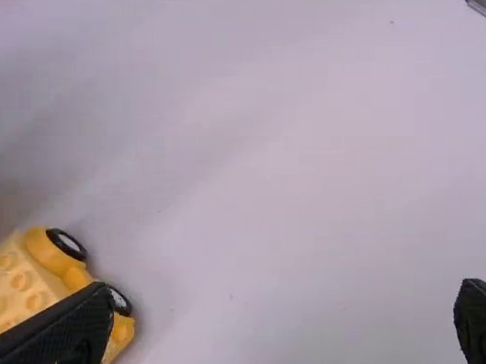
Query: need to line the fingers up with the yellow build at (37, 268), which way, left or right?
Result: From what I can see, left.
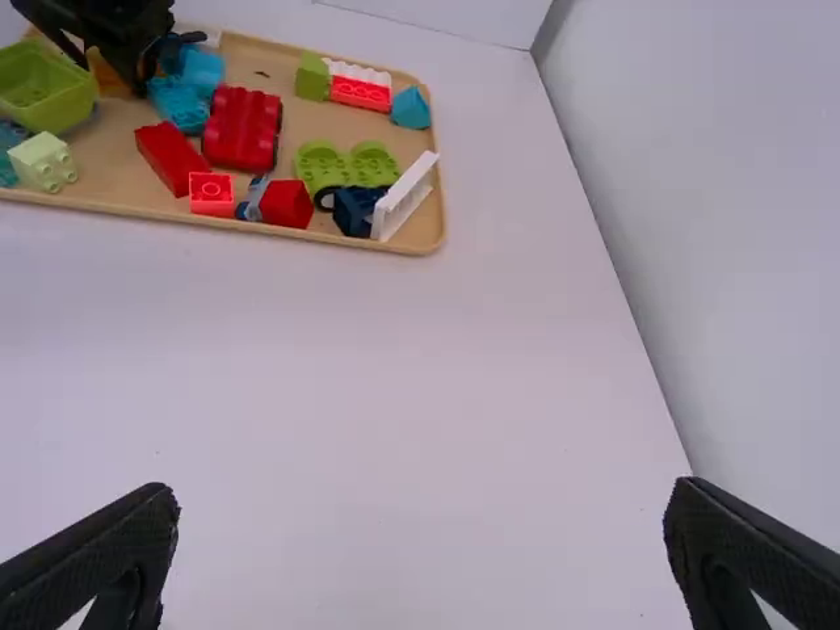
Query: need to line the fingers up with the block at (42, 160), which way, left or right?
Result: From what I can see, left.
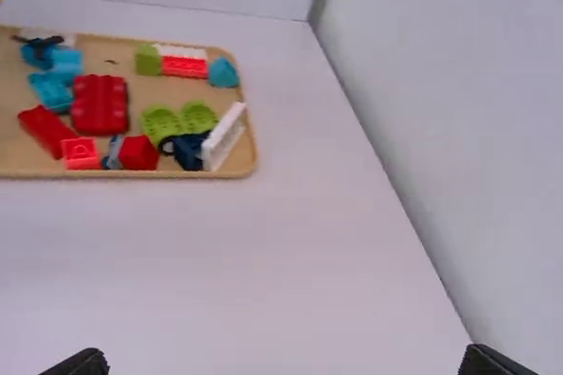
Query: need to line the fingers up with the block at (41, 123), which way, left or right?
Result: From what I can see, left.
